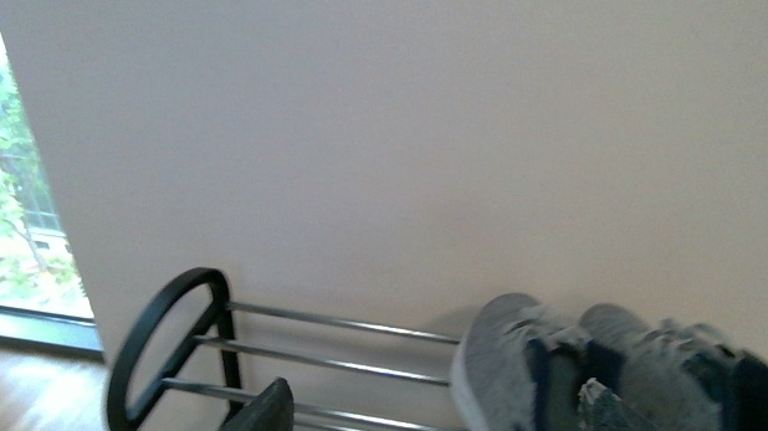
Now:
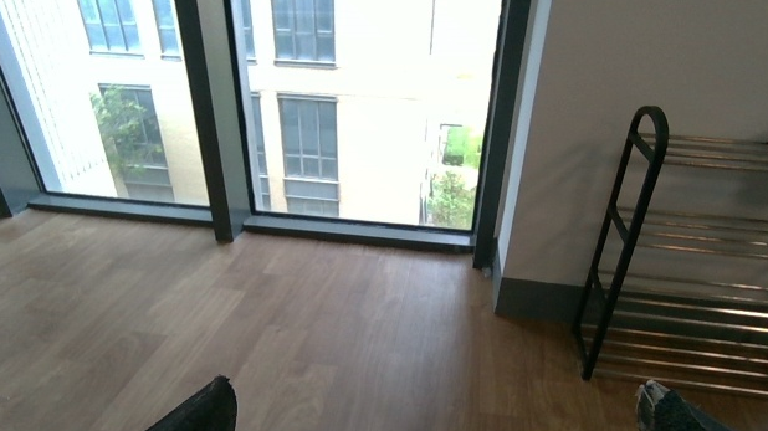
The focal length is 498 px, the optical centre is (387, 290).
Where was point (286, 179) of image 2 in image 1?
hidden
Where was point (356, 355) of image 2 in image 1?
hidden
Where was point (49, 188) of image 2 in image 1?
out of view
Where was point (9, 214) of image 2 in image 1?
out of view
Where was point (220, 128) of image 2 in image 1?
hidden
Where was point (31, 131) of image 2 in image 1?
out of view
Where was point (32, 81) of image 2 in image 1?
out of view
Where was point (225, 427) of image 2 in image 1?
on the gripper
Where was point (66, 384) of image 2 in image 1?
out of view
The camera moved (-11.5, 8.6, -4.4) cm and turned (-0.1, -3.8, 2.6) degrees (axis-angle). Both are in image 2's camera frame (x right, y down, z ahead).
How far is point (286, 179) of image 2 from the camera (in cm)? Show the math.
Same point in image 1: hidden, so can't triangulate
Estimated depth ≈ 157.2 cm
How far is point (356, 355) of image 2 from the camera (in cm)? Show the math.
Same point in image 1: hidden, so can't triangulate
Estimated depth ≈ 102.4 cm
